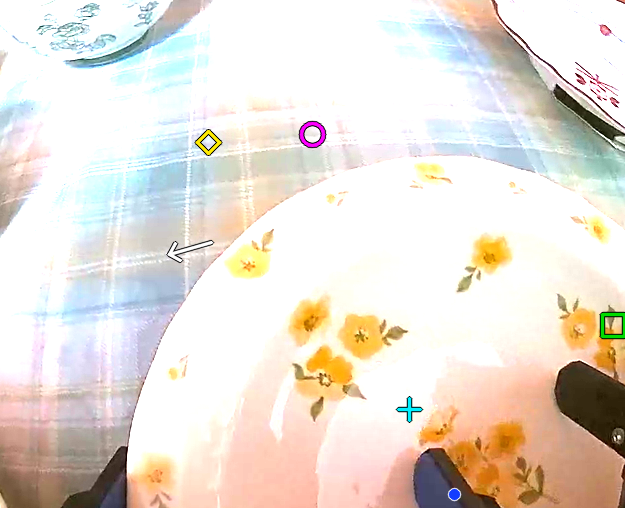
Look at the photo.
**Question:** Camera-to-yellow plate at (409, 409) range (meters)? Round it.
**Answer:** 0.12 metres.

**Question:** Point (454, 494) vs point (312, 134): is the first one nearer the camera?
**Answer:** Yes.

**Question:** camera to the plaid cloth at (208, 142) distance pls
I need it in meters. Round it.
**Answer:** 0.18 metres.

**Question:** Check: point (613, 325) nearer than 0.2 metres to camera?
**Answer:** Yes.

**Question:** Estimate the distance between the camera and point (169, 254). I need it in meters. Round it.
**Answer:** 0.15 metres.

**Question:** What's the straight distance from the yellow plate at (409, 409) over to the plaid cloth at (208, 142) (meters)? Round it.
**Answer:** 0.14 metres.

